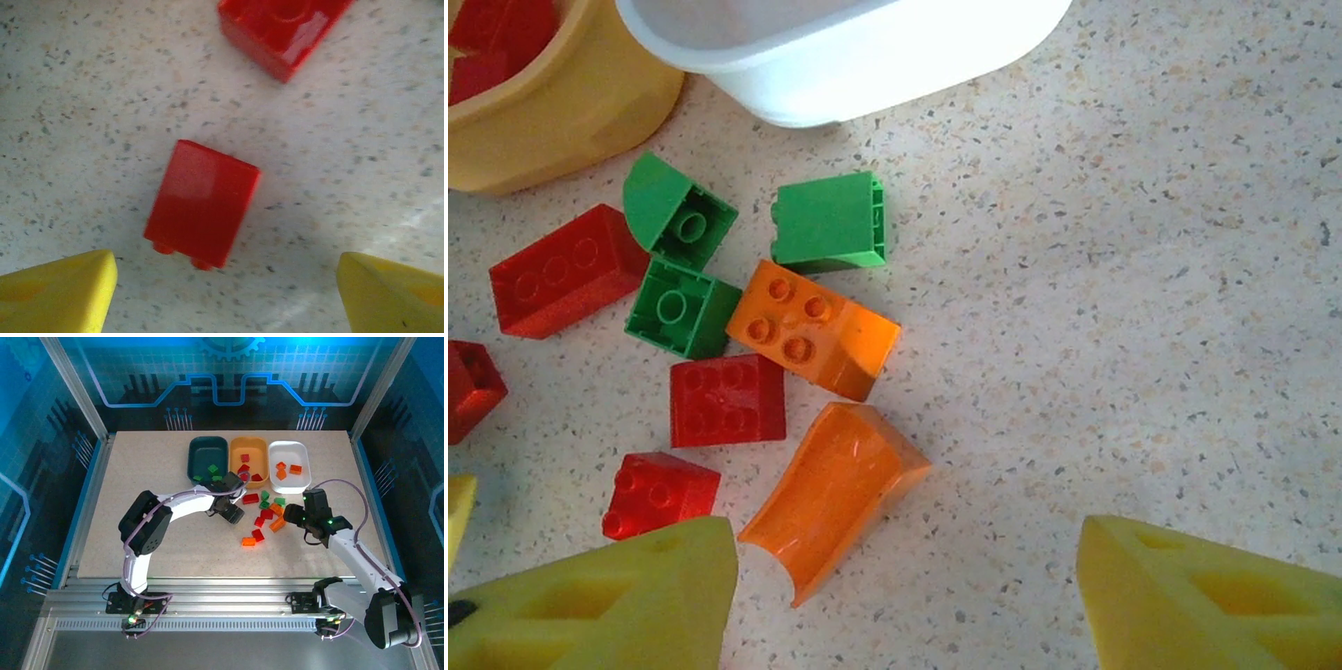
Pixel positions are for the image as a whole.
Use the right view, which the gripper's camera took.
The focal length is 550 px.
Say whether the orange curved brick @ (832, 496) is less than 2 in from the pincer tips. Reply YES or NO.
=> NO.
